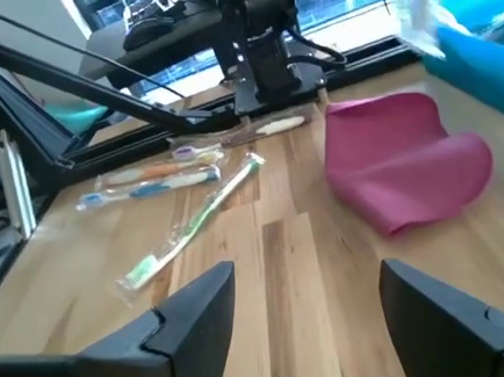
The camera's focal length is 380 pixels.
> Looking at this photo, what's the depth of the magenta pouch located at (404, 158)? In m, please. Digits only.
0.310
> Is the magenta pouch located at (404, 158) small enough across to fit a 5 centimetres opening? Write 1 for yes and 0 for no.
0
